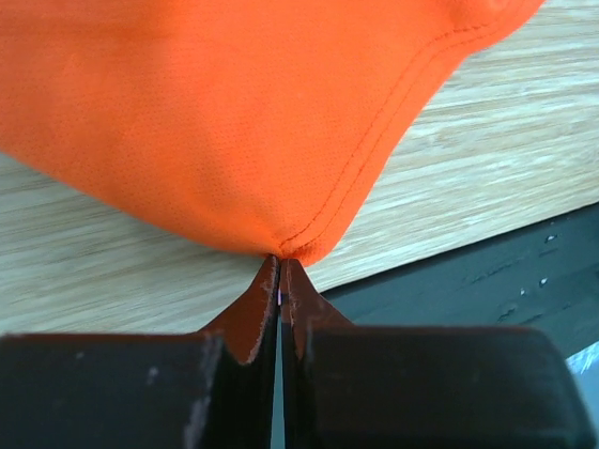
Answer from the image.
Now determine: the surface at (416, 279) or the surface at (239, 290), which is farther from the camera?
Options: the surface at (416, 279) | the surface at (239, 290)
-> the surface at (416, 279)
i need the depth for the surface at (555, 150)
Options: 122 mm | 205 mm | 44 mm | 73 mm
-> 205 mm
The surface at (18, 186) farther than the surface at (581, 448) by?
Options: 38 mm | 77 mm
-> 77 mm
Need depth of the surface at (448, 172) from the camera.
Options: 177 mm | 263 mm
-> 177 mm
